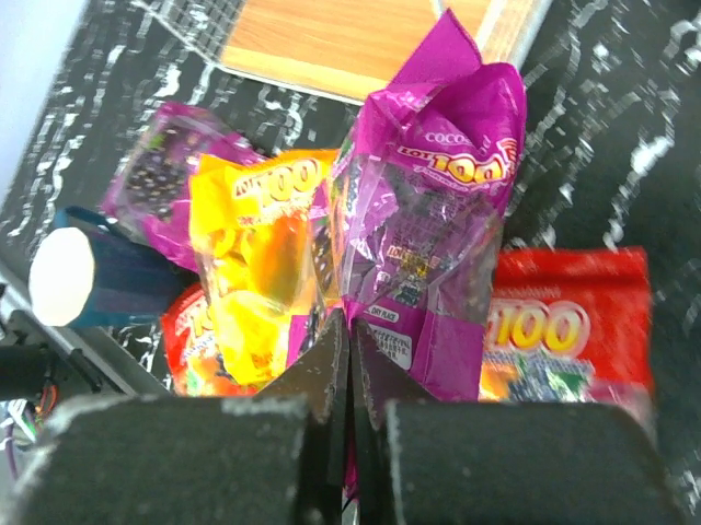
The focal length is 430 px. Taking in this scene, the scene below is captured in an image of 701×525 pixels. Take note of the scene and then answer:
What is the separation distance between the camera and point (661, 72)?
0.28 m

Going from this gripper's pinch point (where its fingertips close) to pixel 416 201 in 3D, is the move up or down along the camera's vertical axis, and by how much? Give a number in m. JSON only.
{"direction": "up", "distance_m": 0.041}

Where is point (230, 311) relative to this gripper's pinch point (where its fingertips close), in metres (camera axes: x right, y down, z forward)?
(-0.083, 0.011, 0.144)

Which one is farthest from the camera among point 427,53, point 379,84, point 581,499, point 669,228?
point 379,84

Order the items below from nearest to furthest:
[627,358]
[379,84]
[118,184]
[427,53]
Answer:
1. [427,53]
2. [627,358]
3. [379,84]
4. [118,184]

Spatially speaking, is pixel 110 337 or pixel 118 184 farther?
pixel 110 337

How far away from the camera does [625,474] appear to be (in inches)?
1.20

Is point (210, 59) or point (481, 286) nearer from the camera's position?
point (481, 286)

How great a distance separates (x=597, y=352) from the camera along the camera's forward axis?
223mm

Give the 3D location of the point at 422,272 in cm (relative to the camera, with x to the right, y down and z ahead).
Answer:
(2.2, 0.2, 13.8)

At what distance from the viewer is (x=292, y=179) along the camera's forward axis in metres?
0.30

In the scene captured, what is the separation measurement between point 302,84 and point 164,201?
16.4cm

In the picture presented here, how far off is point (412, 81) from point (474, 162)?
0.04 meters

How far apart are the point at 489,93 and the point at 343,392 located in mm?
127

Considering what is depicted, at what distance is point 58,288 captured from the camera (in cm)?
34.8

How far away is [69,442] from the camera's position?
0.03 m

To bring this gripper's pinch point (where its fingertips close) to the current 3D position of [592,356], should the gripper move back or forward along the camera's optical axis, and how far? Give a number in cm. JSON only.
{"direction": "forward", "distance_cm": 7.5}

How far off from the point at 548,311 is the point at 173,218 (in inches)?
11.66

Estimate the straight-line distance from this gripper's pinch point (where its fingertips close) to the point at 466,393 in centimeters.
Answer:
4.5

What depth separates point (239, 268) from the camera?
0.964 ft

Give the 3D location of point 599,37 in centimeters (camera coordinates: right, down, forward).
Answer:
(17.4, -16.3, 30.1)

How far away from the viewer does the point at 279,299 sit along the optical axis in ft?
0.93

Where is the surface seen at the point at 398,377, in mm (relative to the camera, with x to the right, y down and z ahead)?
(9, 23, 89)

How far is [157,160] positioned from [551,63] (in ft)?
1.09

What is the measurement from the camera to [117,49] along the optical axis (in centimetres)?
54.7

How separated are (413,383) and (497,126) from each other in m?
0.11

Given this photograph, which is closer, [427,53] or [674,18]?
[427,53]
